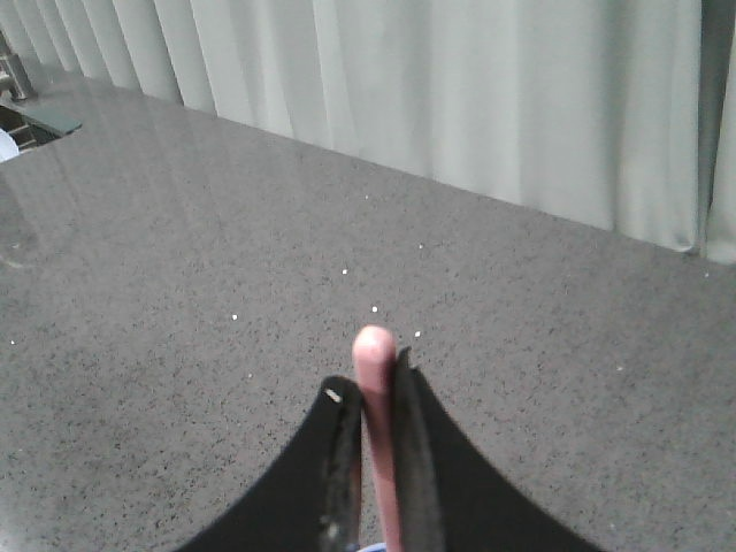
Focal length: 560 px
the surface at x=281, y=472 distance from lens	8 cm.
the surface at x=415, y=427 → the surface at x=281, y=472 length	2 cm.
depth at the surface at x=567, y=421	45 cm.
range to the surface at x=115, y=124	107 cm.
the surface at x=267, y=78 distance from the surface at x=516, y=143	44 cm.
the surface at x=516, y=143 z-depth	68 cm.
